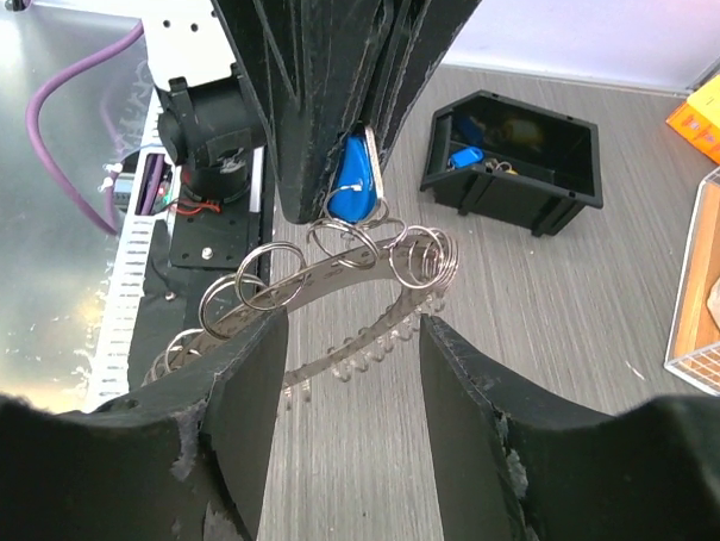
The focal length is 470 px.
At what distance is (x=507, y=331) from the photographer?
1.539 feet

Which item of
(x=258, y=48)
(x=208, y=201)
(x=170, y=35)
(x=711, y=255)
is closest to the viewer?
(x=258, y=48)

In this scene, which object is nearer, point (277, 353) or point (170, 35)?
point (277, 353)

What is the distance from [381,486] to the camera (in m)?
0.38

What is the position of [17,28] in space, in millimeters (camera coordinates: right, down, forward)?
(-401, -283, 538)

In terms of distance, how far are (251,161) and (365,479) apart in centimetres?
33.1

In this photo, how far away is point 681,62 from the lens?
741 millimetres

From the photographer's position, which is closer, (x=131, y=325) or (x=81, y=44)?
(x=131, y=325)

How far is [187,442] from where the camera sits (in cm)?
6.6

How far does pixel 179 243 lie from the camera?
1.451ft

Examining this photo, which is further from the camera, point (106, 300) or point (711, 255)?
point (711, 255)

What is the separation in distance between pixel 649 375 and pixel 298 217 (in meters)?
0.48

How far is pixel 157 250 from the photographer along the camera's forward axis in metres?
0.44

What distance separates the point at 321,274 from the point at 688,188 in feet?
2.13

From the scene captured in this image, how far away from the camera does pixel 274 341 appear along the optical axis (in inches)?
5.09

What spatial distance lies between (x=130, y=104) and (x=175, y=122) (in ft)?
0.68

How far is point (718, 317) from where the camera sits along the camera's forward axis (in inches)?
19.62

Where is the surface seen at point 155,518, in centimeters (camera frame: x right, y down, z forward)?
(-2.7, 3.3, 6.2)

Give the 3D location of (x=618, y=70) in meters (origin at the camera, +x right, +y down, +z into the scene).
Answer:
(0.423, -0.326, 0.753)

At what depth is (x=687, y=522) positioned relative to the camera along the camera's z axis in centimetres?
3.4

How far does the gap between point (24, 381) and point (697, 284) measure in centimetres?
67.8

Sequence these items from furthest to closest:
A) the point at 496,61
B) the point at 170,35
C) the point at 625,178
the point at 496,61
the point at 625,178
the point at 170,35

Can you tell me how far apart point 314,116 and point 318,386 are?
335 mm
